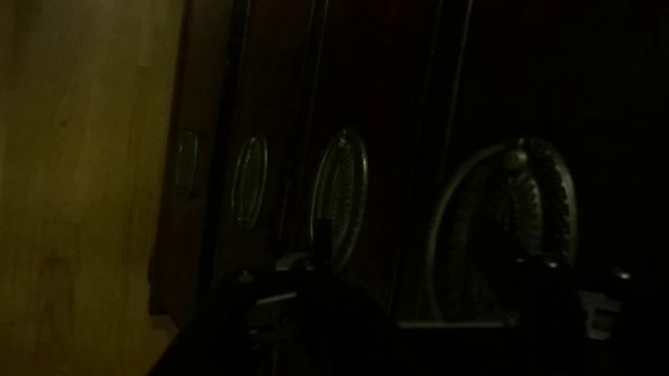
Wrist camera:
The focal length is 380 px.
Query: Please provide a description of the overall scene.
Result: The photo is a very dim, sideways view of dark wooden furniture bearing a row of ornate oval metal fittings. A light wooden floor is visible along the left side. Dark parts of a gripper appear along the bottom of the view.
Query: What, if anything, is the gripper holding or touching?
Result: No object is visibly held by the gripper, although the image is too dark to determine whether it is touching anything.
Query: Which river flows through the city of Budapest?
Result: The Danube flows through Budapest.
Query: Depth estimate for the large oval metal handle located at (527, 203), please.
Result: It's roughly 16.2 cm from the lens.
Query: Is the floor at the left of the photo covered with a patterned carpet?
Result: No, it is wood.
